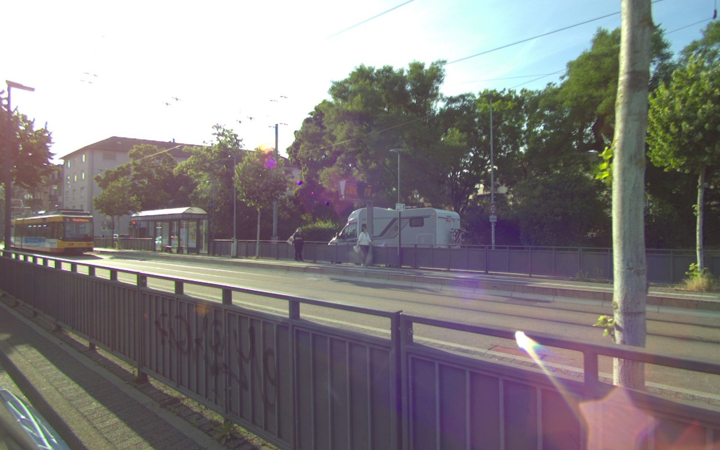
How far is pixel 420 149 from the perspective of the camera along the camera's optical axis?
80.1ft

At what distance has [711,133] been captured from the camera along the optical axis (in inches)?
368

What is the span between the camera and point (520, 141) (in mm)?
35008

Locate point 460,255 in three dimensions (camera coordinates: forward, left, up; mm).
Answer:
(14417, -3562, -1043)

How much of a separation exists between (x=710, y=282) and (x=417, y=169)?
16.0 meters

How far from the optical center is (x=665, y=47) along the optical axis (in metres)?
1.52

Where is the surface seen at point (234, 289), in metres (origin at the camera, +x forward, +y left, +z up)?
(11.85, 3.70, -1.85)

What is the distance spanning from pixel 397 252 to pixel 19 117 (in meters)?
13.7

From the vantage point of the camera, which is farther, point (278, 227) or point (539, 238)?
point (278, 227)

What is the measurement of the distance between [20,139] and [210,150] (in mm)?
29963

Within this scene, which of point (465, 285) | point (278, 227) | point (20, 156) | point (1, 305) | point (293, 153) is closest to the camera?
point (1, 305)

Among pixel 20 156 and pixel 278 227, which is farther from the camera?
pixel 278 227

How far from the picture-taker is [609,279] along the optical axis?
448 inches

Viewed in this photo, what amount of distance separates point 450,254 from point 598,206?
489 inches

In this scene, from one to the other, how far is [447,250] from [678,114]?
7469mm

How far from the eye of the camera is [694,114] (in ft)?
31.0

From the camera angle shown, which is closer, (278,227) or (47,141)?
(47,141)

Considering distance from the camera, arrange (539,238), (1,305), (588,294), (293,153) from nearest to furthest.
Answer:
(1,305) < (588,294) < (539,238) < (293,153)

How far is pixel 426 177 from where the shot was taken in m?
26.9

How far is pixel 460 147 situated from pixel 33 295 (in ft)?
94.0

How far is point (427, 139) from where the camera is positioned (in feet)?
79.5

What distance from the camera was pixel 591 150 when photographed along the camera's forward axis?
22200 millimetres

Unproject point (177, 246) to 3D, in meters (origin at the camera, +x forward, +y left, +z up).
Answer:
(28.54, 12.98, -1.51)
